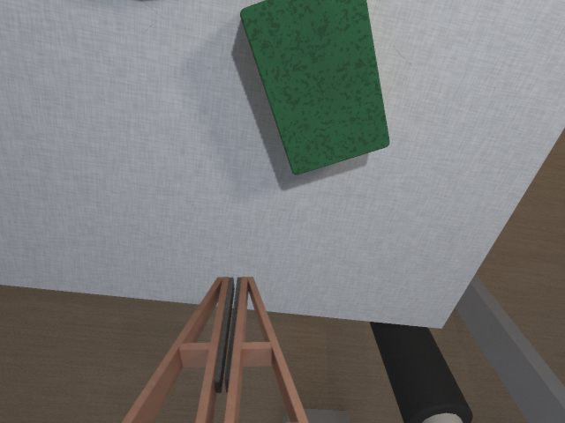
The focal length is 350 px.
Q: What depth does the camera see the sponge at (319, 77) at?
A: around 22 centimetres
Q: What depth does the camera see the point at (452, 0) at?
A: around 24 centimetres
Q: What depth does the camera see the point at (554, 255) at?
A: around 141 centimetres
Q: What depth does the camera see the point at (454, 102) at?
A: around 27 centimetres
Q: What depth does the camera see the point at (248, 382) at?
A: around 173 centimetres
